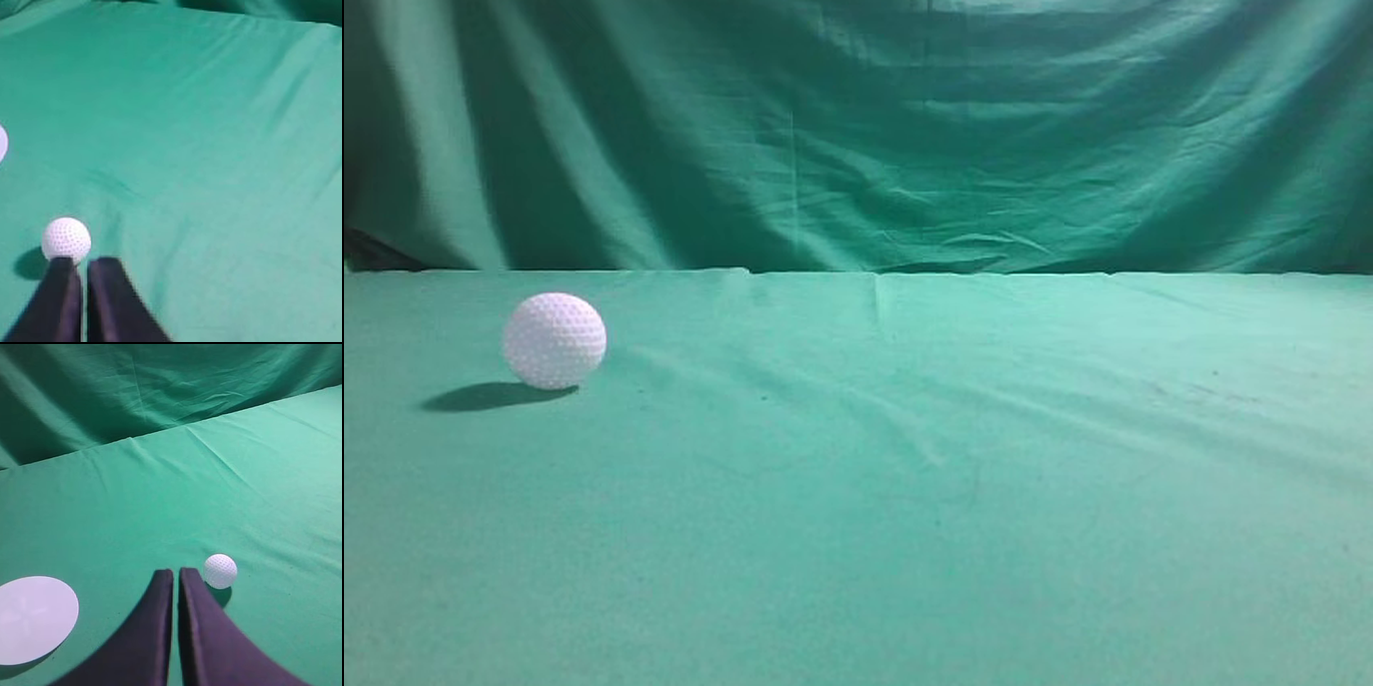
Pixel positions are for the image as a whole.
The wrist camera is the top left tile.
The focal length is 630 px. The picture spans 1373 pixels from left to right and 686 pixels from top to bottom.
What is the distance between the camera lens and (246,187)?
56.5 cm

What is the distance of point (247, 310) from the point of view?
462 mm

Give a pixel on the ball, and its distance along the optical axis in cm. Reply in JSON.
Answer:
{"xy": [66, 238], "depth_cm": 48.5}

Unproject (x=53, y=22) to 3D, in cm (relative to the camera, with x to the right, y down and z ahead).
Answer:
(-17.7, -22.5, 92.5)

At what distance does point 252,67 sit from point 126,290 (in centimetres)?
64.6

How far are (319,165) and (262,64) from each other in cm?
19.3

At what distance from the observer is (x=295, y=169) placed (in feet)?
1.882

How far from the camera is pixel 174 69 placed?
750 mm

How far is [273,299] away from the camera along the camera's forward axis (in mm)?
467

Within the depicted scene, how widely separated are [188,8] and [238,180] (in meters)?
0.432

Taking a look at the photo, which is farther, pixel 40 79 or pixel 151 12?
pixel 151 12

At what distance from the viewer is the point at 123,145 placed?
0.642 meters

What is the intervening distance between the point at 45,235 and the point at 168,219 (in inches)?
4.33

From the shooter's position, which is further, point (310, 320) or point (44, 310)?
point (310, 320)

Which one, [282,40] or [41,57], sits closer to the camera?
[282,40]

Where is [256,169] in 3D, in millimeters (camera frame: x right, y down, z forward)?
(76, -2, 581)

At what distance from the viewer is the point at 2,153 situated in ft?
2.118

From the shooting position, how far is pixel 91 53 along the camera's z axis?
82.1cm
